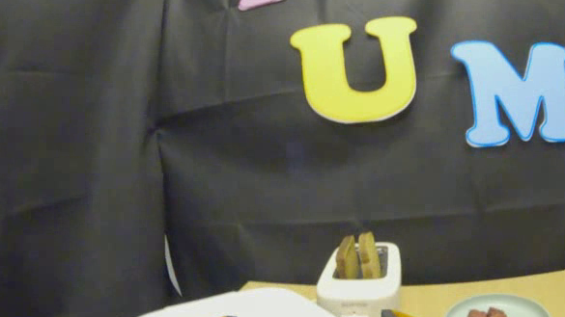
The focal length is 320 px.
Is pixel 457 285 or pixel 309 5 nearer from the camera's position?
pixel 457 285

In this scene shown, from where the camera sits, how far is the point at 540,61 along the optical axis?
55.7 cm

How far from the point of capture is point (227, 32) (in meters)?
1.000

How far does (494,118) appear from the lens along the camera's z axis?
0.633 metres

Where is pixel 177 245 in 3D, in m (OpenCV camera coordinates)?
(-0.402, 0.363, 1.071)

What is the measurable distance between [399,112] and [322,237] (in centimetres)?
45.0

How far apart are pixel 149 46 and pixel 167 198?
2.229 feet

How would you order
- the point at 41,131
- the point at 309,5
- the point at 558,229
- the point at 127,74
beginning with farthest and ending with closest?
the point at 127,74, the point at 309,5, the point at 41,131, the point at 558,229

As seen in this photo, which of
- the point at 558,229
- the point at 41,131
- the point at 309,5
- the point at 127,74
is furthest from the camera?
the point at 127,74

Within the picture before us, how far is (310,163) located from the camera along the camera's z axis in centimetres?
85.0

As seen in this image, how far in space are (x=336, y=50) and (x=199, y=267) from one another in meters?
0.951

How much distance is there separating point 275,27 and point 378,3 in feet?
1.092

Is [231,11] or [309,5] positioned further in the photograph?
[231,11]

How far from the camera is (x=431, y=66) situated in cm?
71.1

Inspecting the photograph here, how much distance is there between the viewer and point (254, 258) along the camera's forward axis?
93.9 cm

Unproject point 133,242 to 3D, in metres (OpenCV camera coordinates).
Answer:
(-0.513, 0.312, 0.928)

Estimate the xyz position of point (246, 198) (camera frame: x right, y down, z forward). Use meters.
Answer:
(-0.110, 0.136, 0.930)

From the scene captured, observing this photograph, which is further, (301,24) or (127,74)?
(127,74)

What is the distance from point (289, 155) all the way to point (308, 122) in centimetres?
11.9

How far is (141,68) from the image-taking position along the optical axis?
1041 mm

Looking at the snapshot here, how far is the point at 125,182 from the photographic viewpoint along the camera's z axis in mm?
939

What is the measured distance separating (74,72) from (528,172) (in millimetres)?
1337

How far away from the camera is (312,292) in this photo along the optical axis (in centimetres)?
75.2
